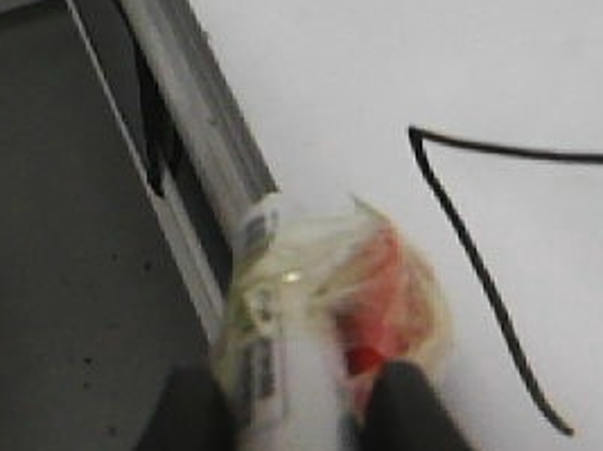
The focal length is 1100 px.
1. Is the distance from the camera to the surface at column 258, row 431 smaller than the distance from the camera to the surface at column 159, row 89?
yes
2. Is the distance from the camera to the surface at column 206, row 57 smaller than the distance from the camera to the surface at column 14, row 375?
yes
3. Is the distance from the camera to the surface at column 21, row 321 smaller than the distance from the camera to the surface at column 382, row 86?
no
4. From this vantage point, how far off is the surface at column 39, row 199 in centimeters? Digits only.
125.1
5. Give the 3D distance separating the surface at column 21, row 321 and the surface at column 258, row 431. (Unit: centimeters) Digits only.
113.2
